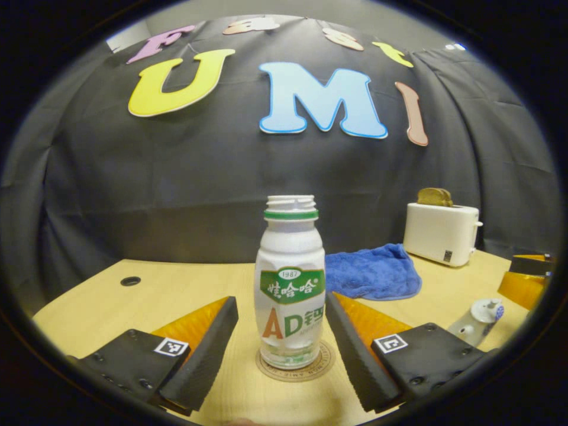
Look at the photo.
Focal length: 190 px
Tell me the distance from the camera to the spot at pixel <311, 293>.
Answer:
~4.0 inches
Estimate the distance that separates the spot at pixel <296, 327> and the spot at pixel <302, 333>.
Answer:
~0.4 inches
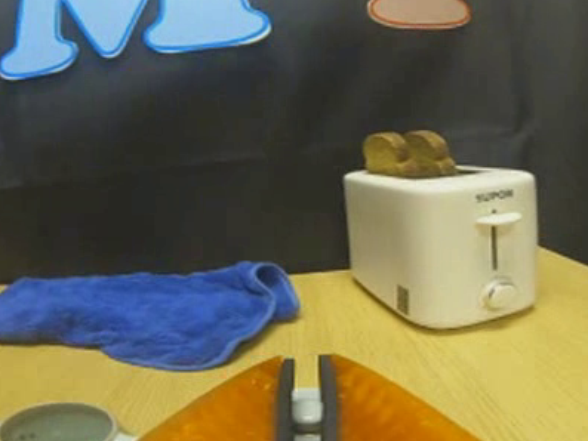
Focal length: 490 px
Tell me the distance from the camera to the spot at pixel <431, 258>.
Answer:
~14.8 inches
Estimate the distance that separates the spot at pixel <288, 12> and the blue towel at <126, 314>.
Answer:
~17.6 inches
